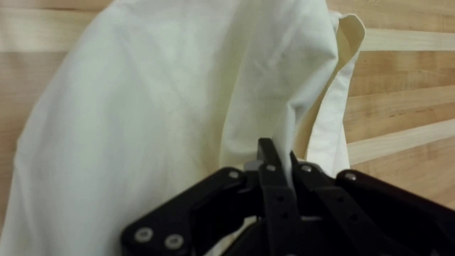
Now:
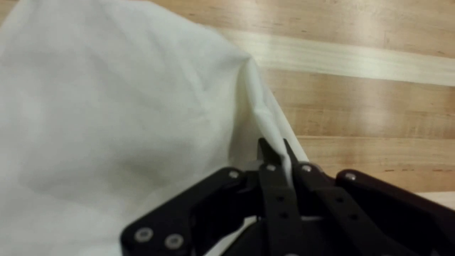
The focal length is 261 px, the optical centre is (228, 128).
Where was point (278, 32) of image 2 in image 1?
hidden
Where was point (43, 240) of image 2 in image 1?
hidden
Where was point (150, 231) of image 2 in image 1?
on the gripper
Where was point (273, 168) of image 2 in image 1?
on the gripper
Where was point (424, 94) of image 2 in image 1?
[404, 58]
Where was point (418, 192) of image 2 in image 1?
[409, 129]
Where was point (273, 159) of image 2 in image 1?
on the gripper
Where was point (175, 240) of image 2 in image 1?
on the gripper
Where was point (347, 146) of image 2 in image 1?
[366, 102]
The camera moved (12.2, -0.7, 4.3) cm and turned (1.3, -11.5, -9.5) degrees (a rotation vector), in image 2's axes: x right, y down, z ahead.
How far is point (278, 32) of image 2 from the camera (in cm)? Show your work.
Match in image 1: hidden, so can't triangulate
Depth by eye ≈ 20.7 cm
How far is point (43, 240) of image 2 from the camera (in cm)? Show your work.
Match in image 1: hidden, so can't triangulate
Depth by eye ≈ 17.8 cm
